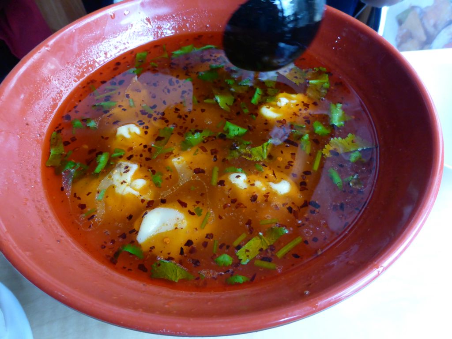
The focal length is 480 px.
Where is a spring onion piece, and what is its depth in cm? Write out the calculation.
Location: (288, 247)
Edges: (276, 256), (301, 237)
Span in pixels = sqrt((301 - 276)**2 + (256 - 237)**2) = 31 px
Real span ~ 1.4 cm
Depth = focal length * real span / span in pixels = 480 * 1.4 / 31 = 21.7 cm
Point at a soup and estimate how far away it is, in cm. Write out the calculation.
Location: (208, 164)
Edges: (47, 166), (375, 164)
Span in pixels = sqrt((375 - 47)**2 + (166 - 164)**2) = 328 px
Real span ~ 16.9 cm
Depth = focal length * real span / span in pixels = 480 * 16.9 / 328 = 24.7 cm
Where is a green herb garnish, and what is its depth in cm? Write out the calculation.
Location: (259, 243)
Edges: (239, 258), (283, 227)
Span in pixels = sqrt((283 - 239)**2 + (258 - 227)**2) = 54 px
Real span ~ 2.5 cm
Depth = focal length * real span / span in pixels = 480 * 2.5 / 54 = 22.2 cm
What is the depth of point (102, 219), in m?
0.231
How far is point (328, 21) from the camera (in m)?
0.279
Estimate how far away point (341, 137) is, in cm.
25.4
